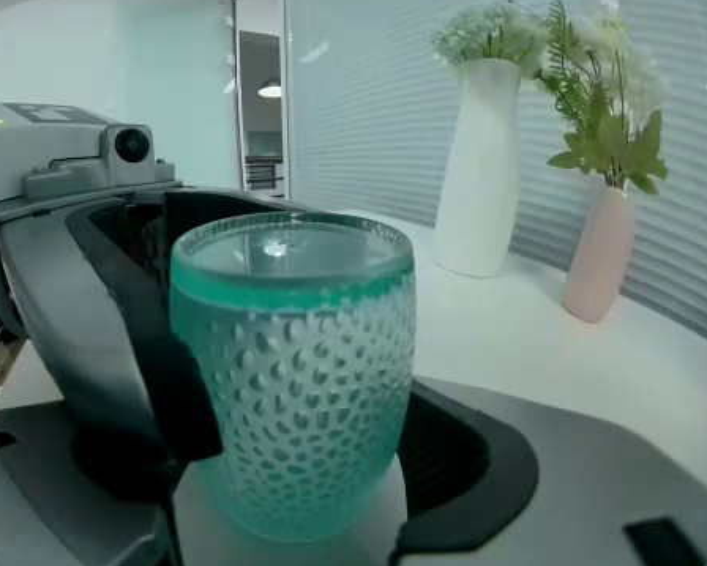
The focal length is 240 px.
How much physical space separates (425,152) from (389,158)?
0.382ft

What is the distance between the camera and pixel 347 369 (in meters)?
0.06

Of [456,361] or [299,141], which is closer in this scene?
[456,361]

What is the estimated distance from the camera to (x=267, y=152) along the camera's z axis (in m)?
1.75

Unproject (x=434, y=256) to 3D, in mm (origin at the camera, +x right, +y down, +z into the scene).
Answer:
(105, -33, 308)

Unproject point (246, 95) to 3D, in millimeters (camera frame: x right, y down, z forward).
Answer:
(-783, -1508, 1415)

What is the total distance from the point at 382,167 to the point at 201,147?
1.63 metres

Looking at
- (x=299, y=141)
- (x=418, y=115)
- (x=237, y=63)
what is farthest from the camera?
(x=237, y=63)

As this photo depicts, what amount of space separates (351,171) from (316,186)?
0.736ft

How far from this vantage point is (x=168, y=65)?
37.59 inches

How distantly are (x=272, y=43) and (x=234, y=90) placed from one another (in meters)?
0.57

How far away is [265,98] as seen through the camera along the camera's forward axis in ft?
4.96

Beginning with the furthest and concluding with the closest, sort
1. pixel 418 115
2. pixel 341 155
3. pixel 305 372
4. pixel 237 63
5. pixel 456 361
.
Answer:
pixel 237 63 > pixel 341 155 > pixel 418 115 > pixel 456 361 > pixel 305 372

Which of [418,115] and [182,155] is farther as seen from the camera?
[182,155]

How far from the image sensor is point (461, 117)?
0.22 meters

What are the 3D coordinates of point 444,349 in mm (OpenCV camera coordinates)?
(68, 49, 177)

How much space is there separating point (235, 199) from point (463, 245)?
24.5 cm

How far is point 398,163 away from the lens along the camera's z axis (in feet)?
1.98

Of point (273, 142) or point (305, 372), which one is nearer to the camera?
point (305, 372)

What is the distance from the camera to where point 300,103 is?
0.82m

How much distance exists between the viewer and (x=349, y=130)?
688 millimetres

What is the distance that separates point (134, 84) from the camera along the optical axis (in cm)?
87.1

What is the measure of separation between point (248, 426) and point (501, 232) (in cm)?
28.3
